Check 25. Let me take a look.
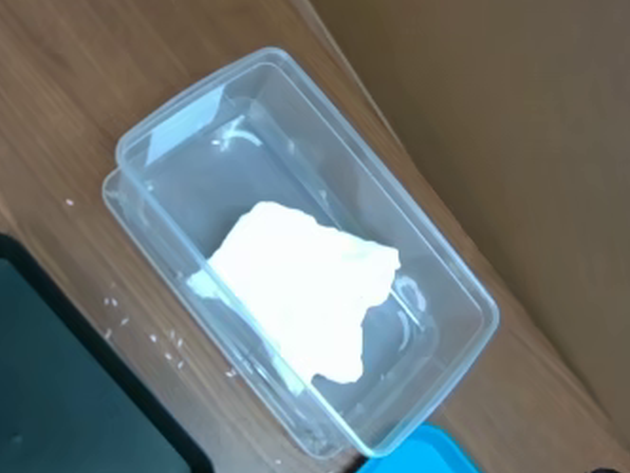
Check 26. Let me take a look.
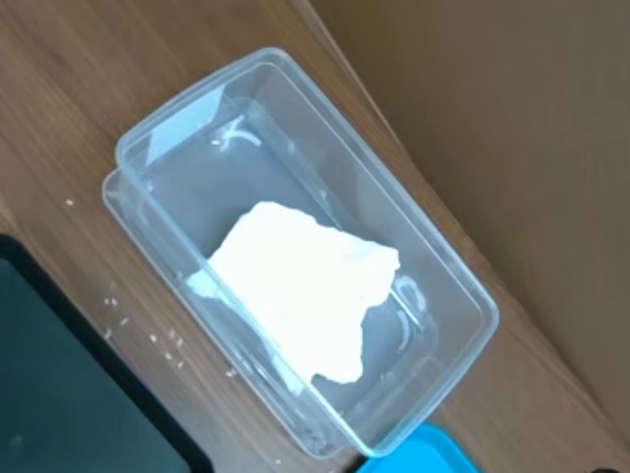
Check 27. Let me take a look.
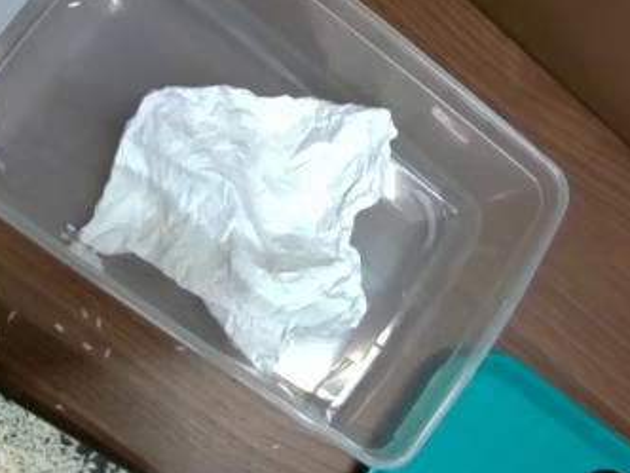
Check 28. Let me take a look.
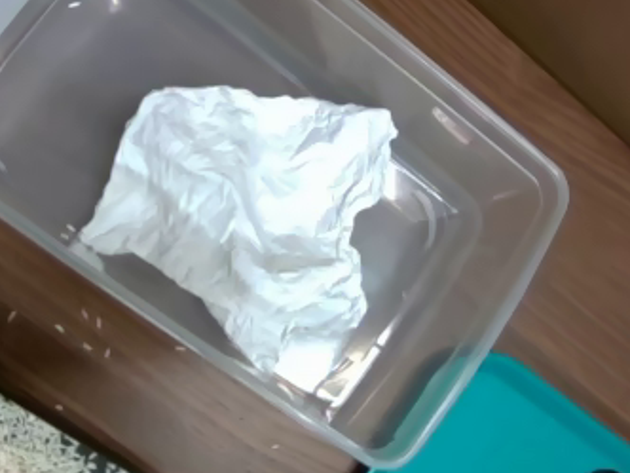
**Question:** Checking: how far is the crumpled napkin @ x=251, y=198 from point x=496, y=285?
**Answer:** 14.5 centimetres

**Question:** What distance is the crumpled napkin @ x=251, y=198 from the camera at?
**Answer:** Roughly 35.1 centimetres from the viewpoint.

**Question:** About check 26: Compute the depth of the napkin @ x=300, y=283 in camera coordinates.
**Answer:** Maybe 55.7 centimetres.

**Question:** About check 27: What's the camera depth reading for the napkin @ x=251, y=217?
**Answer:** About 34.9 centimetres.

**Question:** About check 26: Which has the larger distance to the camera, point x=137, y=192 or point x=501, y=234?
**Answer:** The farther one is point x=501, y=234.

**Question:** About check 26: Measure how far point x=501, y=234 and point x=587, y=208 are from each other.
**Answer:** Approximately 10.9 centimetres.

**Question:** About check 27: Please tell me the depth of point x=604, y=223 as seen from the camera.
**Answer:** Around 46.3 centimetres.

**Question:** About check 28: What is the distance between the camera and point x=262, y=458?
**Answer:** Looks like 38.5 centimetres.

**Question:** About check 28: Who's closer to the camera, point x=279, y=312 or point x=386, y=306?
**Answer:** That would be point x=279, y=312.

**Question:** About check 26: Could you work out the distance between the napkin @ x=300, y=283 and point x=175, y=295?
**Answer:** Estimated: 11.2 centimetres.

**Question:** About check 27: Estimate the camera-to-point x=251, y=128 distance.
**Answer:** Its depth is about 36.0 centimetres.

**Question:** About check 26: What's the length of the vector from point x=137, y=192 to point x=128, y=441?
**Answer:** Approximately 20.0 centimetres.

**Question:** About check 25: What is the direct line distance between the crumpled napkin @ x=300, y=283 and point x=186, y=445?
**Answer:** 17.1 centimetres

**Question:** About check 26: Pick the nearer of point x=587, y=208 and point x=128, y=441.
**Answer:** I'd say point x=128, y=441.

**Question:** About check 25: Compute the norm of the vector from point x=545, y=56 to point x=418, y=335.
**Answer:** ~27.9 centimetres

